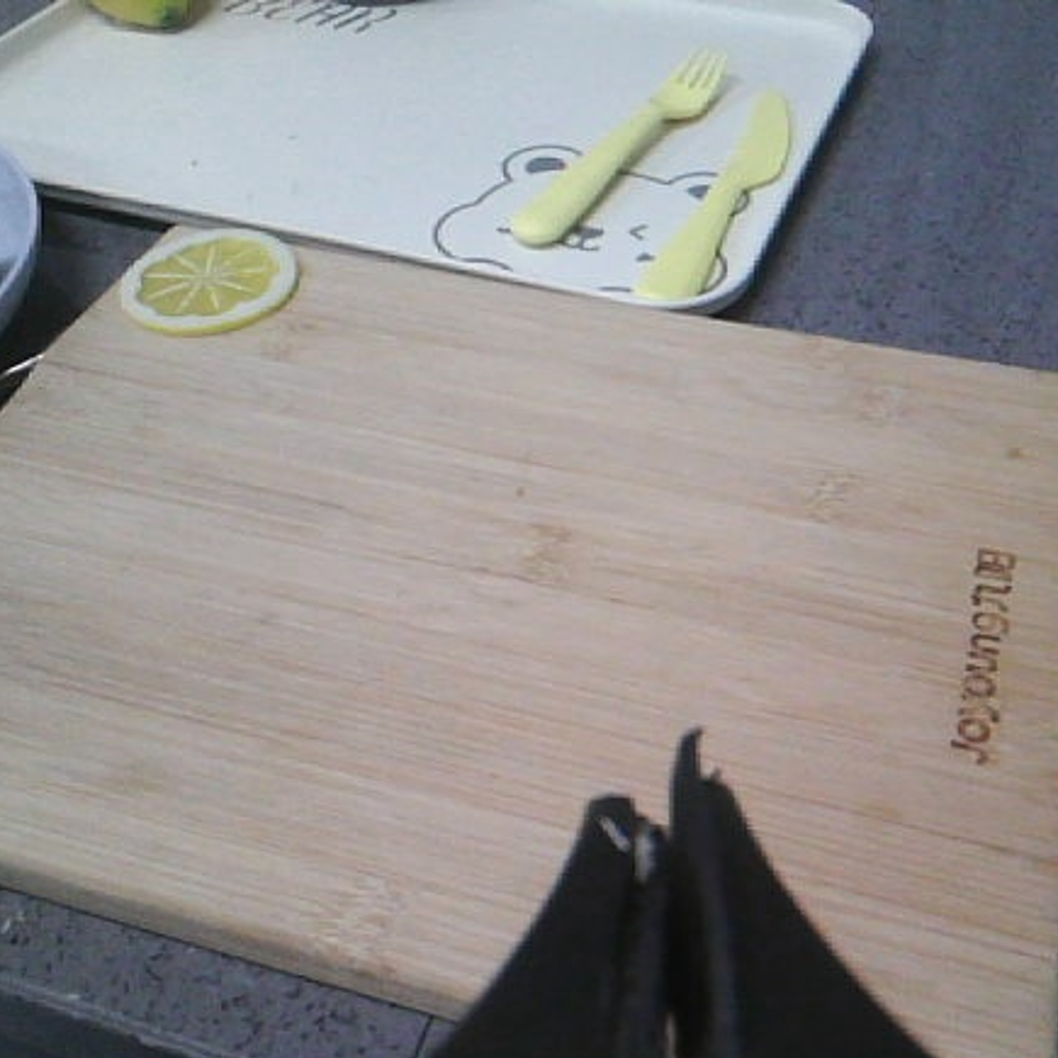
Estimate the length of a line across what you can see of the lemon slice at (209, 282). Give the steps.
Real span ~ 6.0 cm
Opposite edges: (120, 282), (295, 282)
Span in the image = 295 - 120 = 175 px
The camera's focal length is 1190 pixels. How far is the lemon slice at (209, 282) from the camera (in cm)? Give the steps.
Distance = focal length * real span / span in the image = 1190 * 6.0 / 175 = 40.8 cm
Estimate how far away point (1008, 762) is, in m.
0.283
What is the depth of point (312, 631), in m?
0.311
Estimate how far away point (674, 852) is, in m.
0.098
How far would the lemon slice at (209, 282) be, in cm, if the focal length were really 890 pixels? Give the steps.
Distance = focal length * real span / span in the image = 890 * 6.0 / 175 = 30.5 cm
